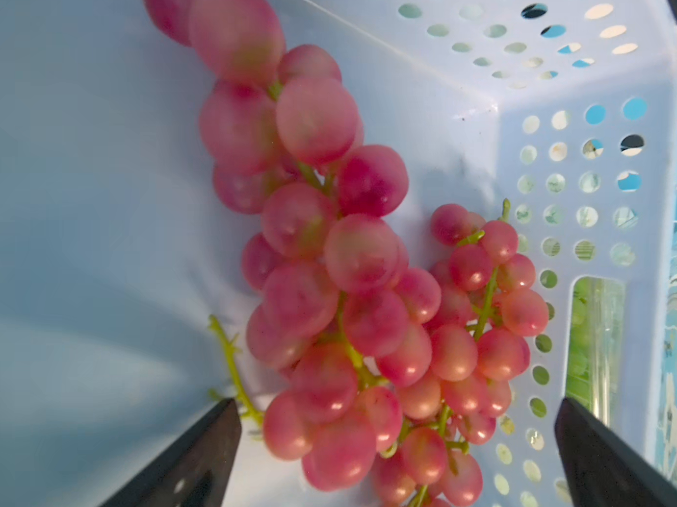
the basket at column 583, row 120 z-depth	5.6 inches.
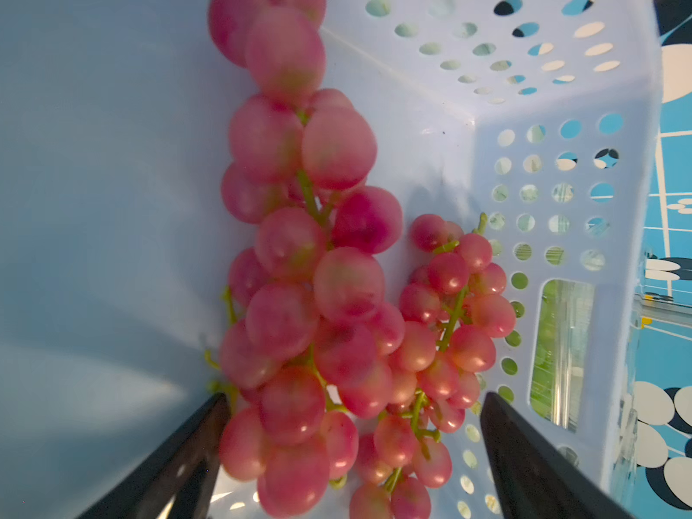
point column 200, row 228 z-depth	3.6 inches.
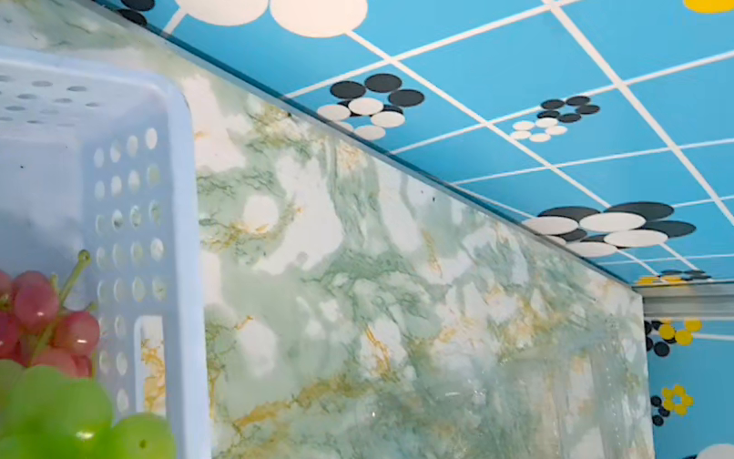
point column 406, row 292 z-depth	19.5 inches.
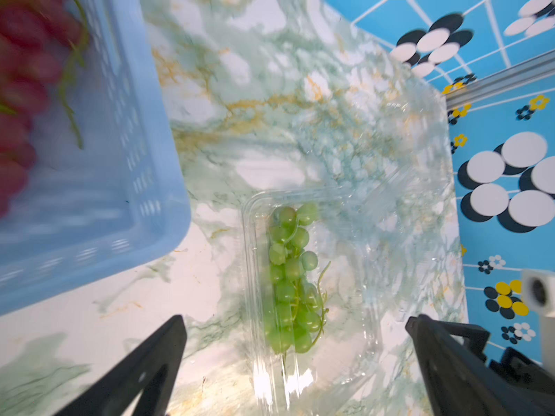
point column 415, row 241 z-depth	16.9 inches.
